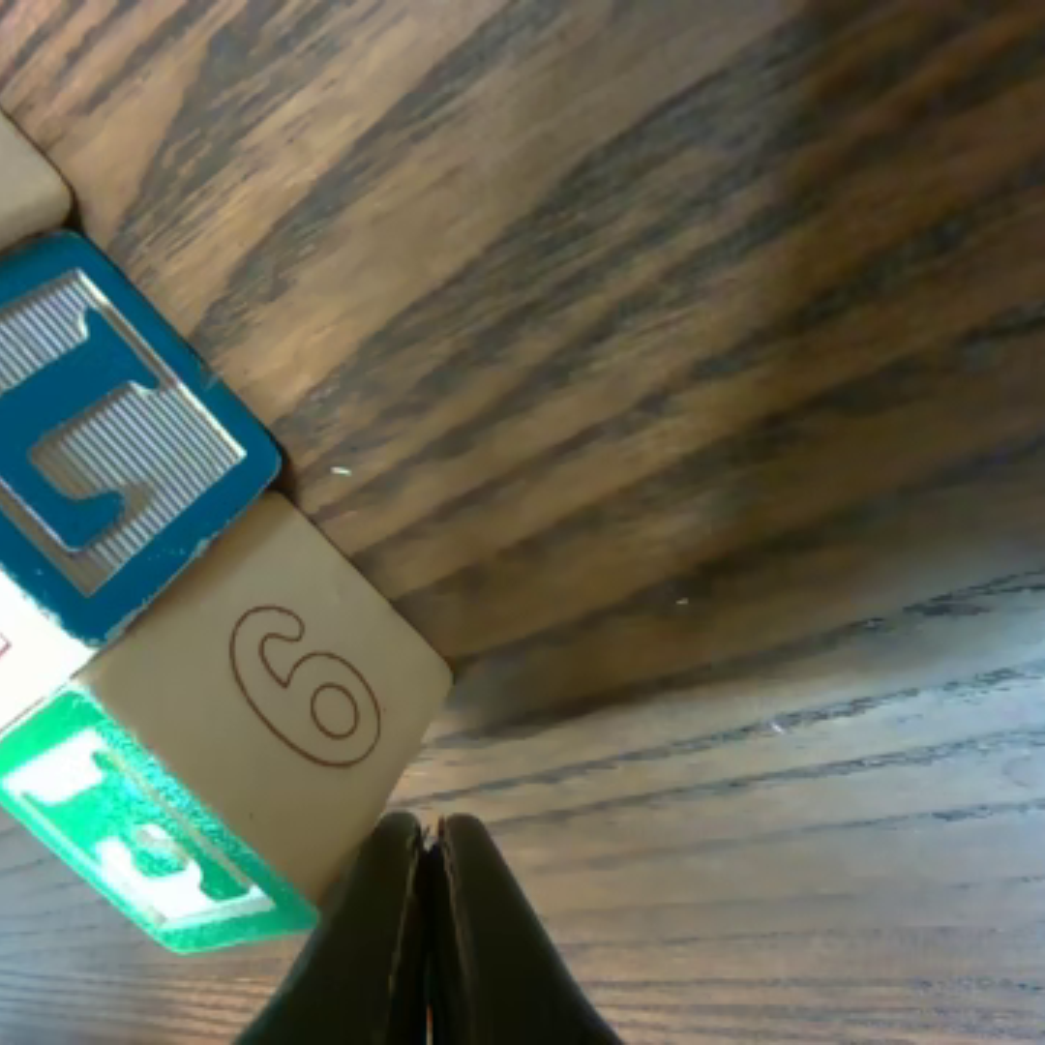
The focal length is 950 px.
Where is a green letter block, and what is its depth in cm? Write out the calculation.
Pixel: (68, 770)
Edge pixels: (18, 725), (249, 942)
Span in the image = √((249 - 18)² + (942 - 725)²) = 317 px
Real span ≈ 2.9 cm
Distance = focal length × real span / span in the image = 950 × 2.9 / 317 = 8.7 cm
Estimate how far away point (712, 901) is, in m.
0.11
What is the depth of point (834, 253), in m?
0.06
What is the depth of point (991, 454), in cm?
6.6
